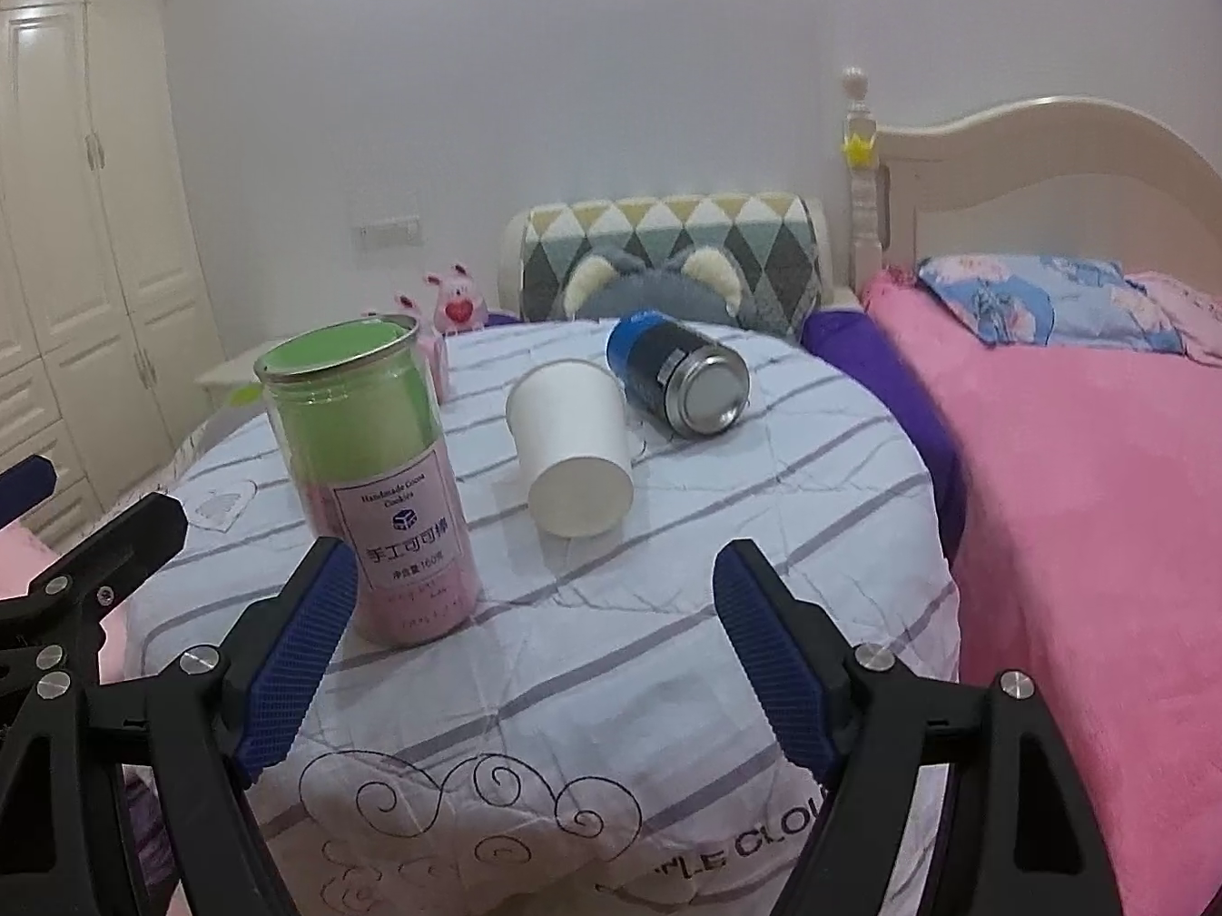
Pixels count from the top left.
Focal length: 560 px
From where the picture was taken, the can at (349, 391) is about 7.2 inches away.
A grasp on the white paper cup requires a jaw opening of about 2.2 inches.
